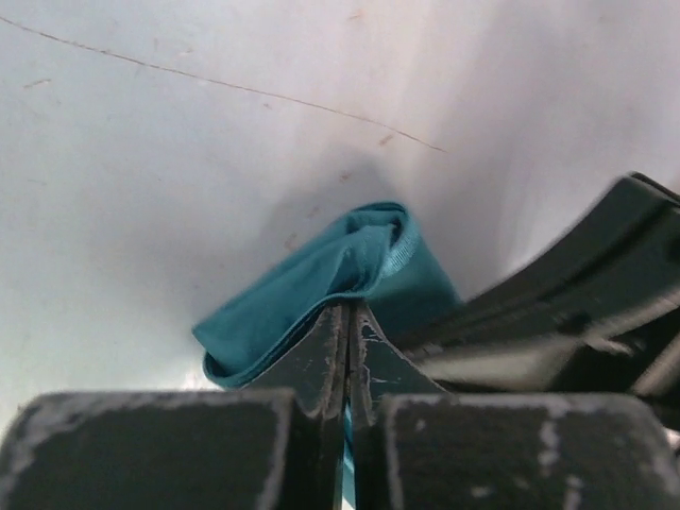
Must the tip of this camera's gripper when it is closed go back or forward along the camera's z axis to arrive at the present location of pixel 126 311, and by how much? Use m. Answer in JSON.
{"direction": "back", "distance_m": 0.030}

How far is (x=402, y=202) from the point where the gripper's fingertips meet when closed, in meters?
0.043

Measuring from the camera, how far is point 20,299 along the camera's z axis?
0.345 ft

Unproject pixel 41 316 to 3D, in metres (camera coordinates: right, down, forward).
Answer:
(-0.070, 0.014, 0.108)

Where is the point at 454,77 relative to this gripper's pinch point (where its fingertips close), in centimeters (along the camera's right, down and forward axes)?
(3.7, -8.1, 1.1)

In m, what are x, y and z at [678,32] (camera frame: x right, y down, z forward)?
(0.185, -0.122, 0.242)

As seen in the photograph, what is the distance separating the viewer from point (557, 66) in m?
0.191

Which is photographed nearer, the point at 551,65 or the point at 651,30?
the point at 551,65

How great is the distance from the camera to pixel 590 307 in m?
0.126

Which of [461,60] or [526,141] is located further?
[526,141]

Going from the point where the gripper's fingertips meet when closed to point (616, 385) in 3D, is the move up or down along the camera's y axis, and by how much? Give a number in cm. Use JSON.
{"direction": "down", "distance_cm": 2.0}

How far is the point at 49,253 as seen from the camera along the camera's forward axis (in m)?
0.106

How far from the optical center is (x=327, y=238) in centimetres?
14.6

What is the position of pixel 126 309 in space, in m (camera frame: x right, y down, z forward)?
(-0.055, 0.014, 0.119)

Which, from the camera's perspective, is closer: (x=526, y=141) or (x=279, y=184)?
(x=279, y=184)

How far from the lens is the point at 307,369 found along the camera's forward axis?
8.9 cm

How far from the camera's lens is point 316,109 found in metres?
0.134

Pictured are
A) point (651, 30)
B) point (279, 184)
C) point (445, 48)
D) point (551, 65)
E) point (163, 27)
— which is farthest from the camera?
point (651, 30)

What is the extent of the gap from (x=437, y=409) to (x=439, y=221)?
0.149 metres

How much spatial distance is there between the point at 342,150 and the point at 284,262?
1.55 inches

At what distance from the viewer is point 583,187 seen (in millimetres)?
231

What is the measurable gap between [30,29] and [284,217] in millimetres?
72

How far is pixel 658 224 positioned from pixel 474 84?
0.079 m

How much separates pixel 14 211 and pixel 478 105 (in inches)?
5.88

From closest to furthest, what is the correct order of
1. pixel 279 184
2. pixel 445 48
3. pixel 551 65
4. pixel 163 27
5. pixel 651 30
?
pixel 163 27, pixel 279 184, pixel 445 48, pixel 551 65, pixel 651 30

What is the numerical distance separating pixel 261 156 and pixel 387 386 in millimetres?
76

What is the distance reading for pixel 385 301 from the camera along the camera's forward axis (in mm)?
158
